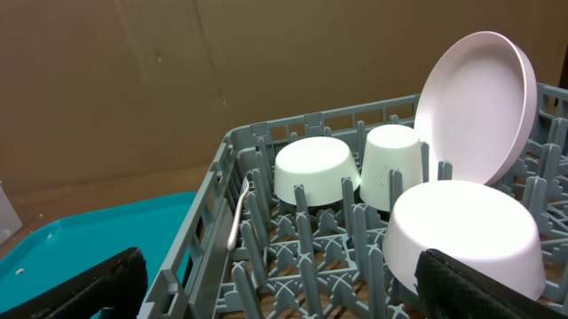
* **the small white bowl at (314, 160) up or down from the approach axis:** down
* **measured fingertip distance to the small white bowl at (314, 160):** 0.27 m
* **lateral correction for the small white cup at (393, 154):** right
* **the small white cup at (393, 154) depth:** 0.31 m
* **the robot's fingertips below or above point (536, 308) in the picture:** above
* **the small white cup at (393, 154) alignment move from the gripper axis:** 0.12 m right; 0.05 m down
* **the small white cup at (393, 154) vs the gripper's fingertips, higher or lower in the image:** higher
